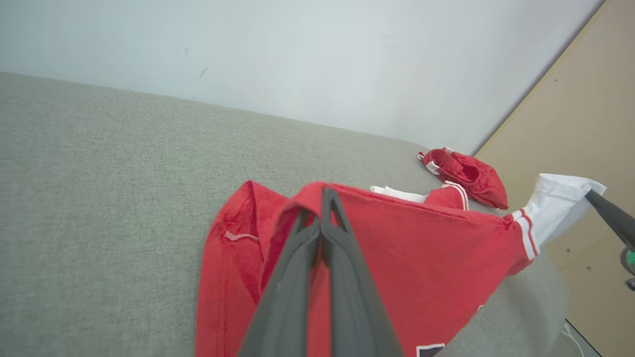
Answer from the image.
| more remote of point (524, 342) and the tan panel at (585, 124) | tan panel at (585, 124) |
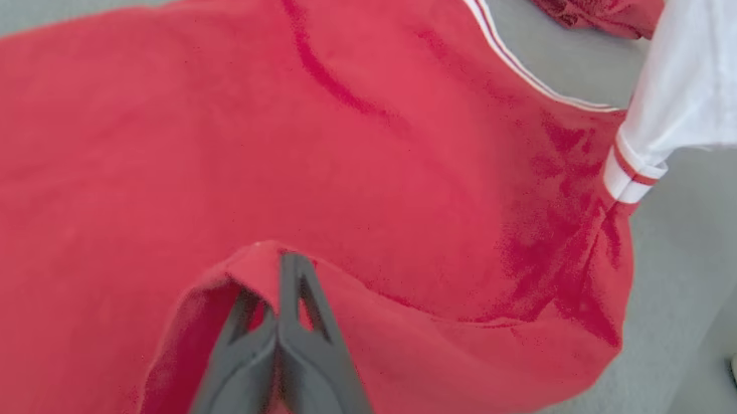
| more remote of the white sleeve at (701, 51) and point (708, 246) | point (708, 246) |
